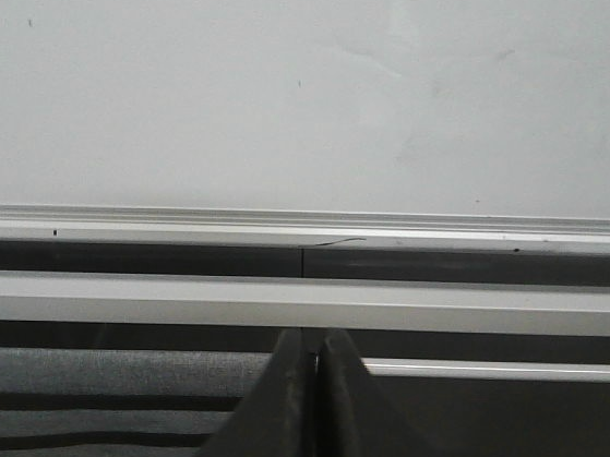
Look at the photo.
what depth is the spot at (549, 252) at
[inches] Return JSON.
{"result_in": 10.6}
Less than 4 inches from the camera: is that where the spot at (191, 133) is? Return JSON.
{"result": false}
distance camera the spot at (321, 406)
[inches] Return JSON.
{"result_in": 3.9}
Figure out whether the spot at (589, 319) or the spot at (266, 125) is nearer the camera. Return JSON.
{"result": "spot at (266, 125)"}
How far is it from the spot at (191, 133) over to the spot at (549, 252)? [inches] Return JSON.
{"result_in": 7.2}
